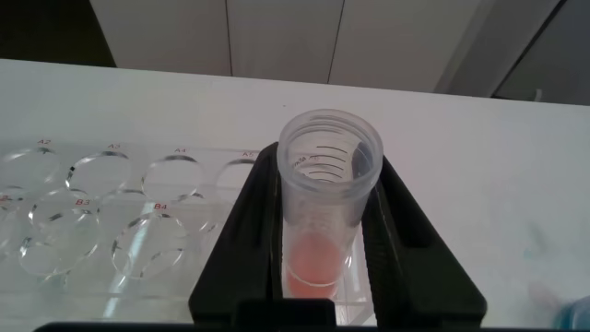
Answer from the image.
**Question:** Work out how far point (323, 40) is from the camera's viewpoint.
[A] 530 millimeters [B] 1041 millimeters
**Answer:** [B]

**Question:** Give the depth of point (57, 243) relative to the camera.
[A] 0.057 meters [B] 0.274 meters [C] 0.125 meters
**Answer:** [C]

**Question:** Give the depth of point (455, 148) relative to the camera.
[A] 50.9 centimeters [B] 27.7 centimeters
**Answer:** [B]

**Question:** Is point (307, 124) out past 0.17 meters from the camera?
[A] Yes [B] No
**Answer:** [B]

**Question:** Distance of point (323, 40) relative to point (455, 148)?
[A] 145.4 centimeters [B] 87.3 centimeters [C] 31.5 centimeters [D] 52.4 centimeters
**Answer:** [B]

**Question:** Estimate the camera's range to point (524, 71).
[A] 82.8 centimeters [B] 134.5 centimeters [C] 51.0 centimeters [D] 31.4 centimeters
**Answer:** [B]

